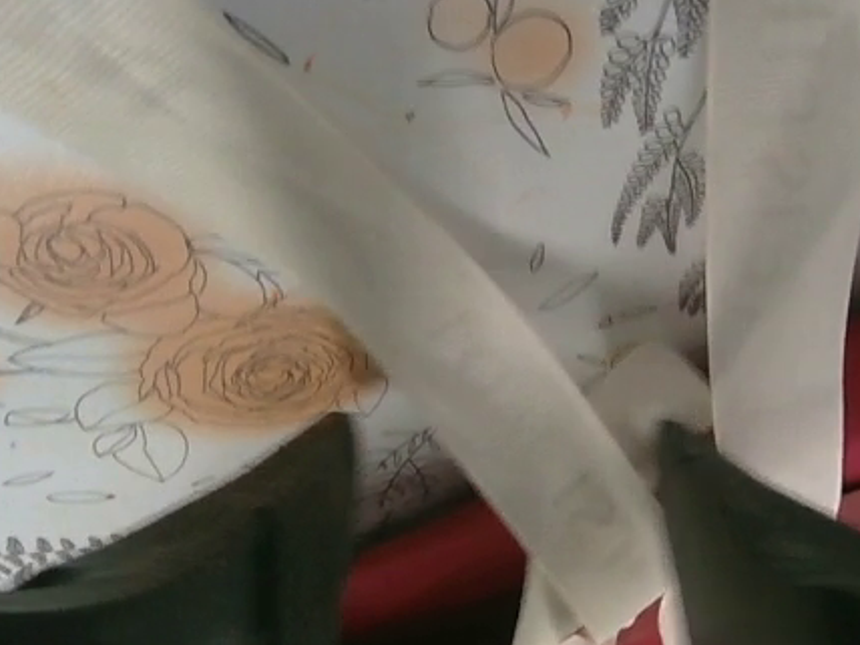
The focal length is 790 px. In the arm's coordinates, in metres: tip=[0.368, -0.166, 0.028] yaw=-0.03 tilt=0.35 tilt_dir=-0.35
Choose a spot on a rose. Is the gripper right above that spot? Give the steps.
Rose: pixel (83, 254)
Going straight down, the gripper lands at: (503, 430)
Error right in the image: about -0.055 m
Error up in the image: about 0.051 m
Image right, in the arm's axes = (cos(yaw), sin(yaw)) = (cos(-0.03), sin(-0.03)) = (1.000, -0.030)
Image up, in the arm's axes = (-sin(yaw), cos(yaw)) = (0.030, 1.000)
Move = error right * image right + error up * image up = -0.055 * (1.000, -0.030) + 0.051 * (0.030, 1.000) = (-0.053, 0.053) m
Goal = tip + move = (0.368, -0.166) + (-0.053, 0.053) = (0.315, -0.113) m
Distance to move = sqrt((-0.053)^2 + 0.053^2) = 0.075 m
Lined up (within 0.02 m)? 0.075 >= 0.02, so no
